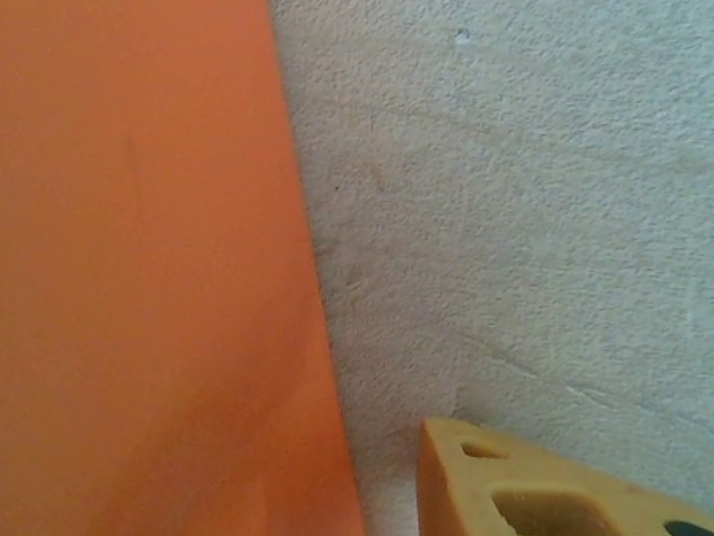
1. How far is the spot at (327, 192) from me, looking through this camera? (in cm) Number only.
8.9
2. Which lies at a shorter distance from the camera: the spot at (636, 361) or the spot at (171, 446)?
spot at (171, 446)
3. How far into the scene is the spot at (624, 517), counting from the camera? (in cm) Number only.
6.8
4. What's the z-distance of the spot at (486, 52) from the camera? (in cm) Number only.
7.6
